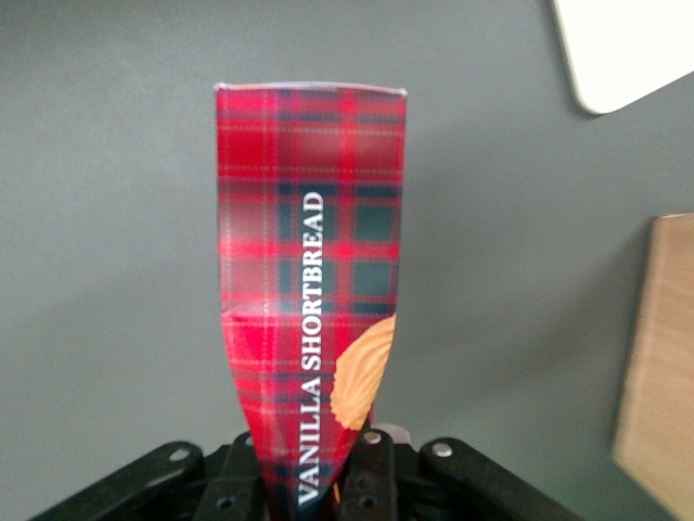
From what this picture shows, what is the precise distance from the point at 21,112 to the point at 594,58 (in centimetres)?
53.8

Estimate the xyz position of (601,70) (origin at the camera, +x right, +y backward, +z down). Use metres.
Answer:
(0.258, -0.428, -0.201)

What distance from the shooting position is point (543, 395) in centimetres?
55.1

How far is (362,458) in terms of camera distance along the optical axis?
106 mm

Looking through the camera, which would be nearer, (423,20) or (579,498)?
(423,20)

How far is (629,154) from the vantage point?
0.469m

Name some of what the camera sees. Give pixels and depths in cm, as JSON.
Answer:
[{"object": "tray", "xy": [625, 48], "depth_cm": 42.4}, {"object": "box", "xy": [308, 325], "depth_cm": 10.1}]

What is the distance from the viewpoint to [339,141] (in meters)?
0.093

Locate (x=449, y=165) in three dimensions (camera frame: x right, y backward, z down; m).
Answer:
(0.103, -0.436, -0.104)

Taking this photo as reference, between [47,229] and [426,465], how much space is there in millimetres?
419

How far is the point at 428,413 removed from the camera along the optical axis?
0.525 meters

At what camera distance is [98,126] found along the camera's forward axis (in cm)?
37.0

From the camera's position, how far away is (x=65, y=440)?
1.479 ft

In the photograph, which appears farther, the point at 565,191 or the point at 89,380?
the point at 565,191

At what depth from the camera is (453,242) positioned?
463mm

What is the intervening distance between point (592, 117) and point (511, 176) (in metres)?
0.107

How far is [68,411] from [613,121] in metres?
0.661

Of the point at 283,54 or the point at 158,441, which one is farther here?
the point at 158,441
